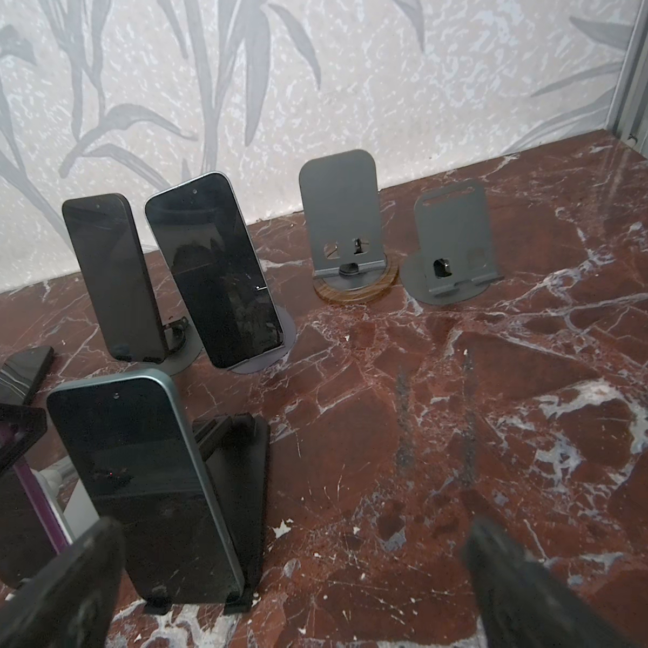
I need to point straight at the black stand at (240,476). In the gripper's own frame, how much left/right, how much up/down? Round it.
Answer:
left 0.04 m / down 0.14 m
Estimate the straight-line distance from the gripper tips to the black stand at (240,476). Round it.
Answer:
approximately 0.20 m
